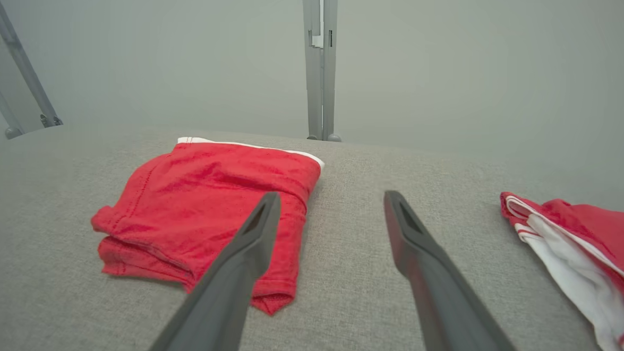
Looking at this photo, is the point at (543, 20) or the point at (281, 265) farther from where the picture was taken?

The point at (543, 20).

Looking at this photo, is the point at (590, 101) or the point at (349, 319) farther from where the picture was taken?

The point at (590, 101).

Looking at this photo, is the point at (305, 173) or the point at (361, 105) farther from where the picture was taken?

The point at (361, 105).

